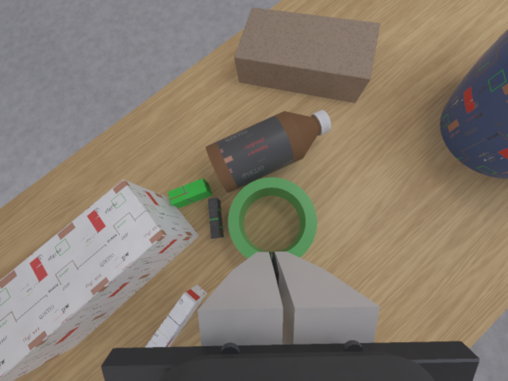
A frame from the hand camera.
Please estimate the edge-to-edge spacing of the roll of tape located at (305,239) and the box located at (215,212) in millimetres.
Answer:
17
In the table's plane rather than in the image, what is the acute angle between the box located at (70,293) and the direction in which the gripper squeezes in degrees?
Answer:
41
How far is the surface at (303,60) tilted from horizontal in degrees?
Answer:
0
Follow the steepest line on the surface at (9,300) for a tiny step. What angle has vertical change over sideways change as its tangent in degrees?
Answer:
0
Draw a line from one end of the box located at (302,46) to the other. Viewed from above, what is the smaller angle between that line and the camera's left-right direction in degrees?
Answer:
15
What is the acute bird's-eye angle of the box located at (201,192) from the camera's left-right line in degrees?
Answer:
21
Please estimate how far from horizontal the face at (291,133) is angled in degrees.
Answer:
19
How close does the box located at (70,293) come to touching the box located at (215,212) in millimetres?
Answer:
22
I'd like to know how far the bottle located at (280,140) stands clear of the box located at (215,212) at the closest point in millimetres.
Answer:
17
